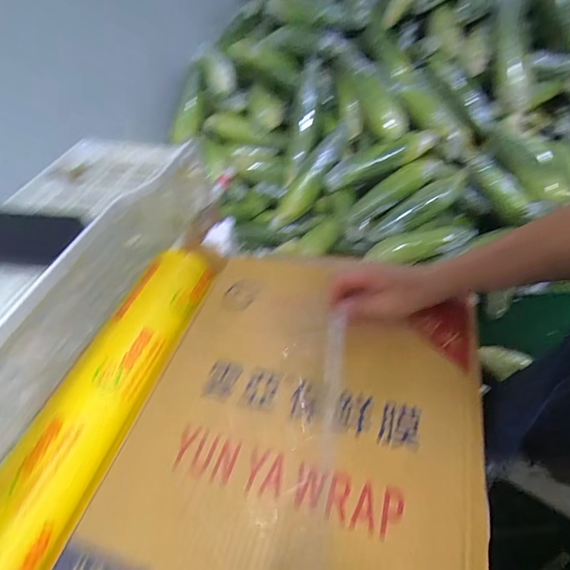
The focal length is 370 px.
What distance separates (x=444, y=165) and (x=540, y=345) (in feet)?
1.37

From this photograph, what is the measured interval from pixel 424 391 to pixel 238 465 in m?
0.20

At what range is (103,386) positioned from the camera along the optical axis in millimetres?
422

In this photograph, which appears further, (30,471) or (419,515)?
(30,471)

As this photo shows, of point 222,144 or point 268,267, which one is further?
point 222,144

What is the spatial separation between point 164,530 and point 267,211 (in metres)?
0.77

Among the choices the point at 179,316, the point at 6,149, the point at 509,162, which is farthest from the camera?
the point at 6,149

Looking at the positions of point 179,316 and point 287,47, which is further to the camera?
point 287,47

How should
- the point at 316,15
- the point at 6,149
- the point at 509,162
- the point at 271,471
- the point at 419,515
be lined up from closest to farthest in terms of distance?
the point at 419,515 < the point at 271,471 < the point at 509,162 < the point at 316,15 < the point at 6,149

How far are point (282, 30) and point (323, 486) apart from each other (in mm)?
975

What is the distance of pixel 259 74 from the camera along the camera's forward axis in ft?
3.11

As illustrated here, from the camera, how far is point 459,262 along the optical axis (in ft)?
1.30

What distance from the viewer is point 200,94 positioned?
941 mm

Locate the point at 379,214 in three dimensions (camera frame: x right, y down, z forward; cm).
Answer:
(20.4, -15.1, 80.3)

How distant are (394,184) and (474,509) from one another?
0.65 metres

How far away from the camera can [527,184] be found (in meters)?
0.74

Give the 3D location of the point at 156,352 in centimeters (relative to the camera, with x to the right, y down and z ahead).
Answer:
(-16.1, 8.5, 46.9)

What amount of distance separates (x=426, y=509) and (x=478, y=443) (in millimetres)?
77

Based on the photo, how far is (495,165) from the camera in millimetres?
742

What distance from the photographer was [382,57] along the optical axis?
0.89m

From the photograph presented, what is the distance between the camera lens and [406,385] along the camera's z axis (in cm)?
38.0

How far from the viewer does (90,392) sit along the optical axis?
417mm

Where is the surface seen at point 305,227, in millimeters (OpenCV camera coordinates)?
(51, -142, 921)
